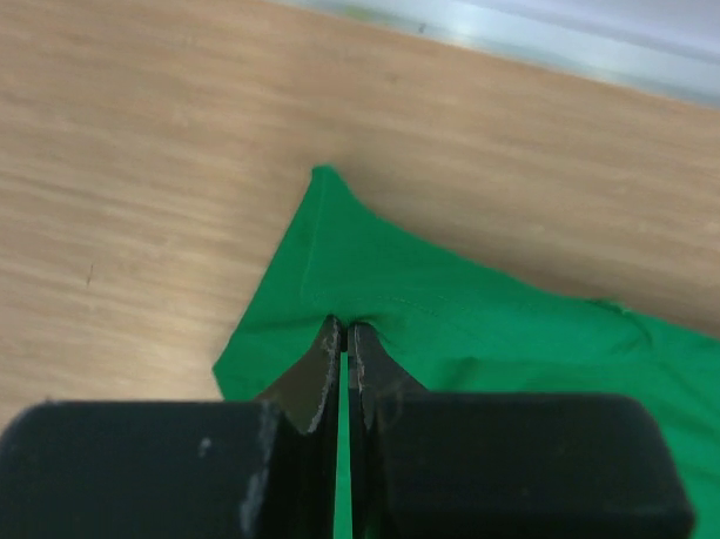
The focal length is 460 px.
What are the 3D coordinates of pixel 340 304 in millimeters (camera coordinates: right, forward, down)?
(-13, 294, 22)

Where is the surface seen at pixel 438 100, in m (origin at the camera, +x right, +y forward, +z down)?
(0.051, 0.297, -0.109)

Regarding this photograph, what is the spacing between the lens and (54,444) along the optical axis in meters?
0.032

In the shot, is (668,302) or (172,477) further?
(668,302)

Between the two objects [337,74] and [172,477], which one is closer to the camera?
[172,477]

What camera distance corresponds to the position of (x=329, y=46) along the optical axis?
0.296 meters

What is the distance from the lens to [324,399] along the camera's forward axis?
83mm

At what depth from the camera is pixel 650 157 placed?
29.9cm

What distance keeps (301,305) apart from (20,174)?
0.204 meters

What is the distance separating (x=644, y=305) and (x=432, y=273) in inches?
5.67

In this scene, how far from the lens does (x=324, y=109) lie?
0.298m

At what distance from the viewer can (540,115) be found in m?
0.298

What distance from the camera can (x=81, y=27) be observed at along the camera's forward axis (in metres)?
0.296

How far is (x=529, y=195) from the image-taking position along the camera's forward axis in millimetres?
299

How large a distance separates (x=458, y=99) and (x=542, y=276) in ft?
0.417

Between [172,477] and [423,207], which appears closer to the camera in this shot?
[172,477]

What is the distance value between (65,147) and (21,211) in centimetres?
5.1

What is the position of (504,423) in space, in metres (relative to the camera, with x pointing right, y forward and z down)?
(0.011, 0.034, 0.011)

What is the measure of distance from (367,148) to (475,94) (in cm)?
7.8

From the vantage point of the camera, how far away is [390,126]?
29.8 centimetres

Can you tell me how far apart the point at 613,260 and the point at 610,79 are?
118mm
